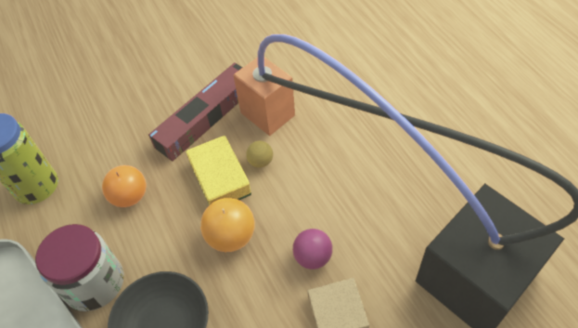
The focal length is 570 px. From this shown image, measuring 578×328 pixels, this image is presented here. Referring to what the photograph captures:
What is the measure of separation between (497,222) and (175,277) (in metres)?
0.44

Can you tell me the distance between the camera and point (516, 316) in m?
0.77

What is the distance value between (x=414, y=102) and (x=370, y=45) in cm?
15.6

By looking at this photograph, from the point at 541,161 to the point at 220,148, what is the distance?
513mm

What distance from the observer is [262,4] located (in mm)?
1138

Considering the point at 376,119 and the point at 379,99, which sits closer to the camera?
the point at 379,99

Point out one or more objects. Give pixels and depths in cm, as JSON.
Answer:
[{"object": "ball", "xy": [312, 248], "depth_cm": 78.1}, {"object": "sponge", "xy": [218, 171], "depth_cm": 88.1}, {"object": "bowl", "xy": [158, 321], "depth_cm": 79.2}, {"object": "box", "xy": [338, 310], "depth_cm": 76.3}]

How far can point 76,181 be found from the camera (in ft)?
3.05

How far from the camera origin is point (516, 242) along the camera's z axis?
0.69m

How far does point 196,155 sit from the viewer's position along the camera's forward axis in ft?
2.95

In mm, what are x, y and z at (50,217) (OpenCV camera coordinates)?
(-362, 81, 895)

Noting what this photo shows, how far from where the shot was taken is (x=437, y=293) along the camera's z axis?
2.528 feet

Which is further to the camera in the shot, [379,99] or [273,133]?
[273,133]

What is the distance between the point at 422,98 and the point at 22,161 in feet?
2.09

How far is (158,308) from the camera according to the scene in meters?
0.80

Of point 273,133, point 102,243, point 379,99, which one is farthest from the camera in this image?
point 273,133

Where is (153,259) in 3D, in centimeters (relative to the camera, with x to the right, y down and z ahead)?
(-19.5, 13.8, 84.6)

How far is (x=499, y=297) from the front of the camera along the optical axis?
66.7cm
